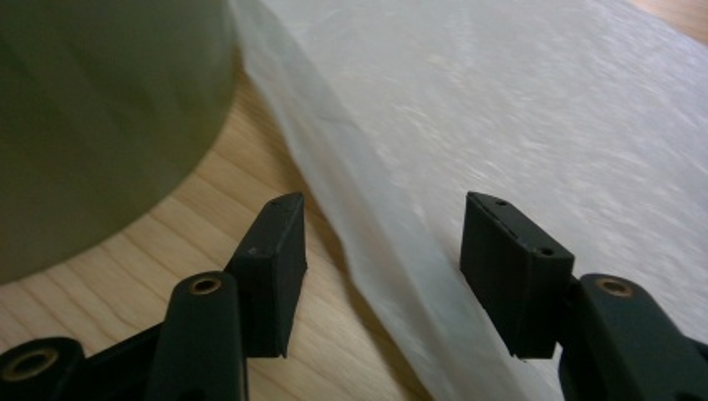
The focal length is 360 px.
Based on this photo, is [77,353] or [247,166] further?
[247,166]

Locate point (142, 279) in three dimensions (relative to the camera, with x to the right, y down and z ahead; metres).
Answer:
(-0.059, 0.022, 0.101)

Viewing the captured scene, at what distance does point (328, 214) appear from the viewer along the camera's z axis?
117 millimetres

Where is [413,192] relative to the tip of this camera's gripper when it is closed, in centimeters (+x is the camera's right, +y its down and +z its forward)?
(1.2, -0.9, 1.3)

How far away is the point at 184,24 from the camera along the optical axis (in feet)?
0.306

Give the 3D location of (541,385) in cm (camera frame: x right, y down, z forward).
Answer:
(4.3, 4.2, 8.3)

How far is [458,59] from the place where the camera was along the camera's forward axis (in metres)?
0.168

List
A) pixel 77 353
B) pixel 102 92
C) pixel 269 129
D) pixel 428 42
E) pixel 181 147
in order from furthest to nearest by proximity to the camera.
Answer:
pixel 428 42, pixel 269 129, pixel 181 147, pixel 102 92, pixel 77 353

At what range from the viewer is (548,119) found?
5.95 inches

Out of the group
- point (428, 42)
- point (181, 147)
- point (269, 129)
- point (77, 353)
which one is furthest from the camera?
point (428, 42)

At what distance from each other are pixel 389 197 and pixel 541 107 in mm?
85

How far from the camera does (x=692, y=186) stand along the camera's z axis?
138mm

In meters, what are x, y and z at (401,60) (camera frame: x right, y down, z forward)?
(0.022, -0.063, 0.164)

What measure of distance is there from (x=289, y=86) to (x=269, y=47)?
0.025 meters

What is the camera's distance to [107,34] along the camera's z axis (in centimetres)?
7.3

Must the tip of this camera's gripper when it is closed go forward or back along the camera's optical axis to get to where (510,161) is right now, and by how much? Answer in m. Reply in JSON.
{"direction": "forward", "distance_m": 0.024}

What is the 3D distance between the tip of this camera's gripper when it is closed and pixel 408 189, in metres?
0.020

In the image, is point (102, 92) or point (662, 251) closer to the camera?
point (102, 92)

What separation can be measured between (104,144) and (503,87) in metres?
0.150

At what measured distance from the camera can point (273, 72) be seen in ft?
0.488

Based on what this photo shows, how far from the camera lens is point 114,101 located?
0.083 meters

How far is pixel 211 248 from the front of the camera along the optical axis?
0.108 m

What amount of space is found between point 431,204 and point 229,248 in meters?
0.067

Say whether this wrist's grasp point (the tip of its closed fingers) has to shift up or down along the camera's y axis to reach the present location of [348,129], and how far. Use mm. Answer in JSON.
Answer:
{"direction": "up", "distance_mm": 33}

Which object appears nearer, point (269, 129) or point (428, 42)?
point (269, 129)

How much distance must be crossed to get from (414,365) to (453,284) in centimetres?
2.4

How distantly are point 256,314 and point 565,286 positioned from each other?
0.189 ft
